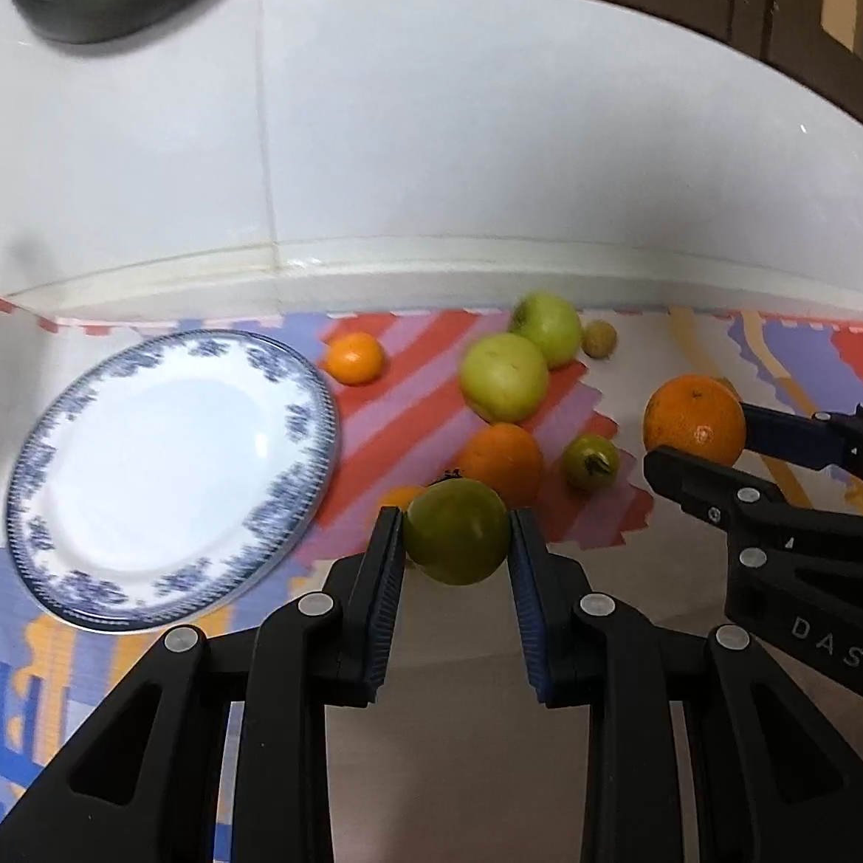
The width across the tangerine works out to 3.6 cm.
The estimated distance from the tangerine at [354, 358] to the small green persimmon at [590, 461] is 14.6 cm.
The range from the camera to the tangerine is 26.4 cm.
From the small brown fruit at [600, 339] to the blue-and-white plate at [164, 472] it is 28.9 cm.
